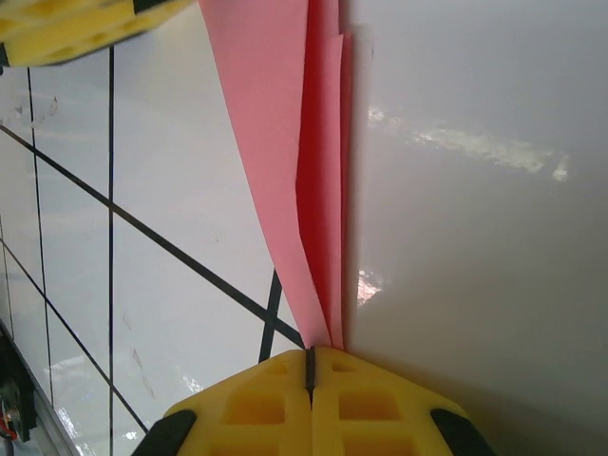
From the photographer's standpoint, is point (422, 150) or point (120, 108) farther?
point (120, 108)

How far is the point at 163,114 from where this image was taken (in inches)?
4.88

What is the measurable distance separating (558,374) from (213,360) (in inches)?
3.96

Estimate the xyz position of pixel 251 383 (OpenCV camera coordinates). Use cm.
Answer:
(-1.0, 3.0, 7.3)

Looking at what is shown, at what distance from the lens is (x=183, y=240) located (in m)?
0.128

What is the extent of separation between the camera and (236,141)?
9.8 centimetres

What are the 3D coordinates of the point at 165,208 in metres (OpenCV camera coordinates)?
(-0.049, -0.008, 0.132)

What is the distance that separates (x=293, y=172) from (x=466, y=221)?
0.128 feet

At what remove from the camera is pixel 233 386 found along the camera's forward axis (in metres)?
0.072

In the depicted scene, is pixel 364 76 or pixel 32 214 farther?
pixel 32 214

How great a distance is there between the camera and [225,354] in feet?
0.402

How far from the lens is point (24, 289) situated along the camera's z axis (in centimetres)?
28.9

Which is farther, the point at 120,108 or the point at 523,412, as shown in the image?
the point at 120,108

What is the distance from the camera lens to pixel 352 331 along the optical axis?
0.287ft

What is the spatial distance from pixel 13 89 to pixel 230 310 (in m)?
0.216

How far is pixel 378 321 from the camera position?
0.082m

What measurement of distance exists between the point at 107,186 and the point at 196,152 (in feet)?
0.223
